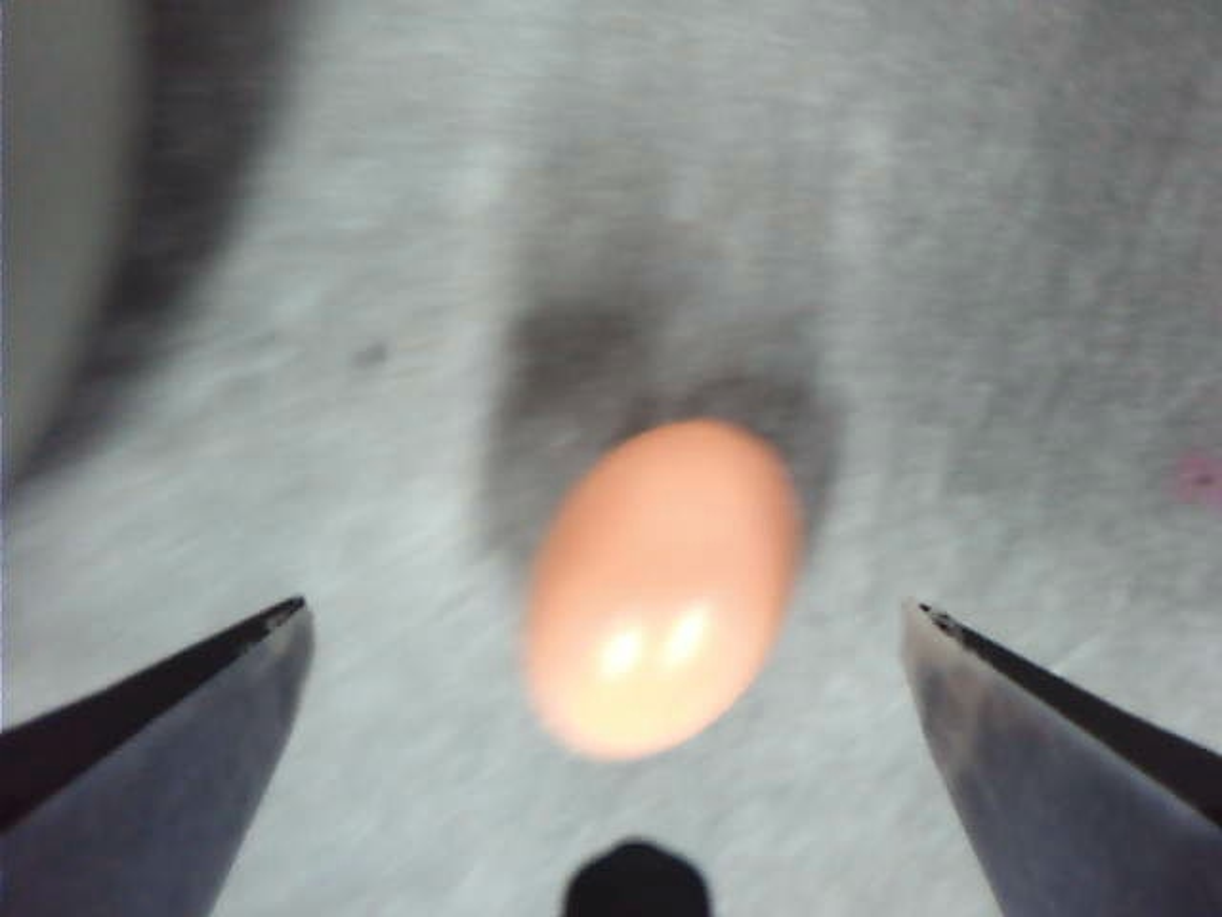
How broad is the egg, in centimetres? Just the number.
4.2
